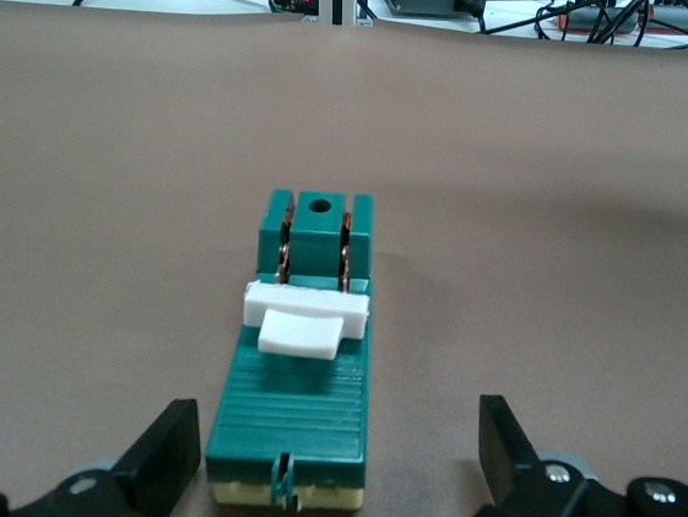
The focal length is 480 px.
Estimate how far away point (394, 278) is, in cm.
21.9
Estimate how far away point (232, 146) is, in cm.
30.3
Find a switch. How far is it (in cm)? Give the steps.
Location: (299, 357)
Edges: (236, 346), (369, 353)
Span in pixels = √((369 − 236)² + (353 − 346)²) = 133 px
True span ≈ 4.0 cm
Depth = focal length × true span / span in pixels = 480 × 4.0 / 133 = 14.4 cm
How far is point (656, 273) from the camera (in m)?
0.232
